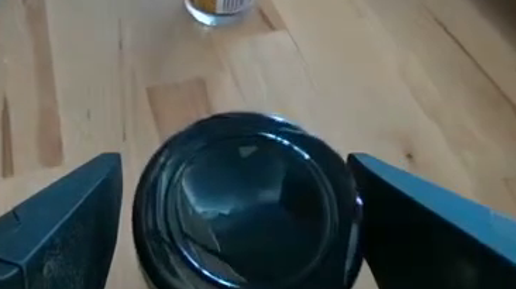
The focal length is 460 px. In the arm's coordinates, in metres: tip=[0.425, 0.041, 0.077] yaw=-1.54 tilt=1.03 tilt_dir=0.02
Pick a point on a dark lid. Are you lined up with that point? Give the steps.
Dark lid: pixel (246, 217)
Spot straight below the gripper: (239, 171)
Offset right in the picture ~ -0.002 m
Offset up in the picture ~ -0.019 m
Picture right, in the arm's axes = (cos(yaw), sin(yaw)) = (cos(-1.54), sin(-1.54)) = (0.031, -1.000)
Picture up, in the arm's axes = (-sin(yaw), cos(yaw)) = (1.000, 0.031)
Move = offset right * picture right + offset up * picture up = -0.002 * (0.031, -1.000) + (-0.019) * (1.000, 0.031) = (-0.019, 0.001) m
Target = tip + move = (0.425, 0.041) + (-0.019, 0.001) = (0.406, 0.042) m
Length of the move = sqrt((-0.019)**2 + 0.001**2) = 0.019 m
Lined up (within 0.02 m)? 0.019 < 0.02, so yes
